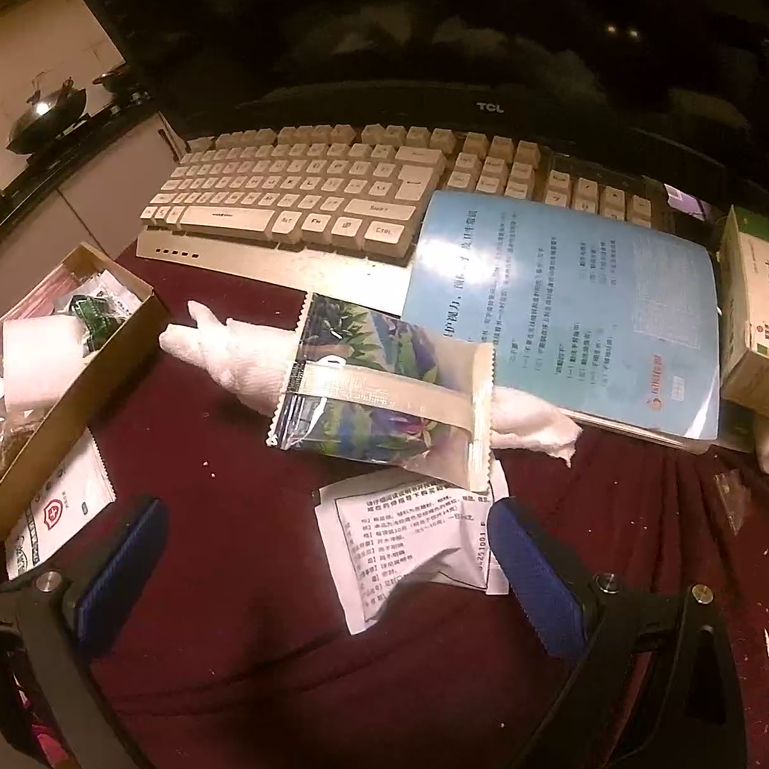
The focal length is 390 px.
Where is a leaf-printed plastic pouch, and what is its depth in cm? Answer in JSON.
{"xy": [377, 387], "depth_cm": 14.6}
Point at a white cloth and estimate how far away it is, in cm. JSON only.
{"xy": [247, 359], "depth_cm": 15.9}
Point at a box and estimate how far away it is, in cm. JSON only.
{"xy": [135, 339], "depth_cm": 23.5}
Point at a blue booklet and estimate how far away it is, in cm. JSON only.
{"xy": [598, 316], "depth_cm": 15.1}
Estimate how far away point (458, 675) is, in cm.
11.4
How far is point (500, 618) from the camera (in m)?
0.12
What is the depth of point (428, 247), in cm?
19.6
